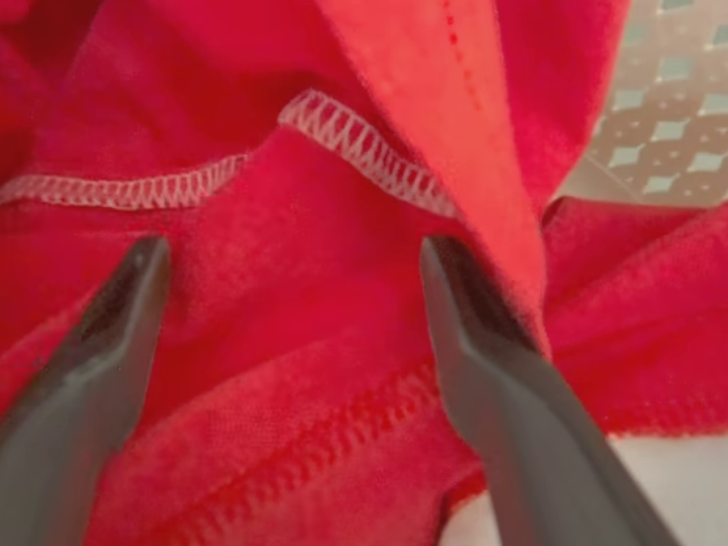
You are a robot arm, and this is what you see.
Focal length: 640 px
- i need the depth for pixel (x=385, y=439)
Measure in cm. Use a full sentence.
- The distance from the camera to pixel (x=385, y=439) is 10.7 centimeters.
- how far away is pixel (x=392, y=443) from the camera in this shot
Measure in cm. Use a full sentence.
- From the viewpoint of this photo, pixel (x=392, y=443) is 10.8 centimeters away.
- Pixel (x=633, y=72) — depth (cm)? Use a full sentence.
- Pixel (x=633, y=72) has a depth from the camera of 12.6 centimeters.
- how far away is pixel (x=330, y=382) from the camera in this shot
Measure in cm. Use a full sentence.
- The camera sees pixel (x=330, y=382) at a depth of 10.8 centimeters.
- What is the depth value of pixel (x=401, y=430) (cm)? Use a full sentence.
- Pixel (x=401, y=430) has a depth from the camera of 10.9 centimeters.
- From pixel (x=330, y=382), how far is pixel (x=385, y=439) (cm)? Use a full sentence.
- Between pixel (x=330, y=382) and pixel (x=385, y=439), the distance is 1.3 centimeters.
- What's the as-the-crow-flies distance from pixel (x=401, y=430) to pixel (x=392, y=443) (cm)? Use a full sentence.
- Between pixel (x=401, y=430) and pixel (x=392, y=443), the distance is 0.3 centimeters.
